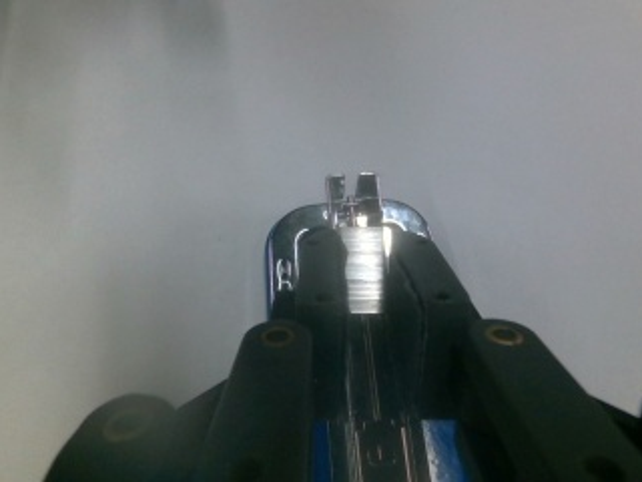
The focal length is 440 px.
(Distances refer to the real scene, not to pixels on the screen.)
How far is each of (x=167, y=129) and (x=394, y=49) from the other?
0.105 metres

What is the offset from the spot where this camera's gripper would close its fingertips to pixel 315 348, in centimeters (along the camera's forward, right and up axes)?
(-3.6, -1.1, -1.2)

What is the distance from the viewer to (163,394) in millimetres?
138

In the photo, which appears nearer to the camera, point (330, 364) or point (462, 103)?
point (330, 364)

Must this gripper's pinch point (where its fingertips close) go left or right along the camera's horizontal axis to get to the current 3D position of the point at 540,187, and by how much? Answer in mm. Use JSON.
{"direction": "right", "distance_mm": 74}

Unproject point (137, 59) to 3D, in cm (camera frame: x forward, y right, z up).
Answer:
(19.5, -8.2, 8.1)

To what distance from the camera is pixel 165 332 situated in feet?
0.478

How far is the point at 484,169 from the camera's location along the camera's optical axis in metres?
0.168

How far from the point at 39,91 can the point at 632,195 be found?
0.807 ft

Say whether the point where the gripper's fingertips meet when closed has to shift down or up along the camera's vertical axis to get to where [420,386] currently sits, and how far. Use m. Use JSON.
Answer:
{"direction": "down", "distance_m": 0.019}

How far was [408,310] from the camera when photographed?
0.267 ft

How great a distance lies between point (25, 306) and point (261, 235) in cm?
8.5

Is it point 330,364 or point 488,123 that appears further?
point 488,123

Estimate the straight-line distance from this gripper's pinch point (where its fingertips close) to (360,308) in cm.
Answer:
2.1

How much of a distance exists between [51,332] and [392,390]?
4.74 inches

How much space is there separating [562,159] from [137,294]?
0.548ft

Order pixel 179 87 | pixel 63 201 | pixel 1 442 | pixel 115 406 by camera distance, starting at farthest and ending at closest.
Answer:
pixel 179 87
pixel 63 201
pixel 1 442
pixel 115 406

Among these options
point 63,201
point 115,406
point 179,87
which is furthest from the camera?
point 179,87

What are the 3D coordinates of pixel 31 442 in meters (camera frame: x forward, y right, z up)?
(0.133, -0.088, -0.062)

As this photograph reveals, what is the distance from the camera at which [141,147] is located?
0.176 m

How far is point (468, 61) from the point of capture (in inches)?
7.50

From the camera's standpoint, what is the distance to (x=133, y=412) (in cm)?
6.0

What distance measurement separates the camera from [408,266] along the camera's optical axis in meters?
0.087

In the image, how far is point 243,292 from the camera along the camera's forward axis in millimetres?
151

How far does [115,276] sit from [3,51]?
0.429 feet

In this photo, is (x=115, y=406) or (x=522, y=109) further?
(x=522, y=109)

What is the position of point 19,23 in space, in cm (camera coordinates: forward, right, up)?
(20.6, -14.3, 10.3)
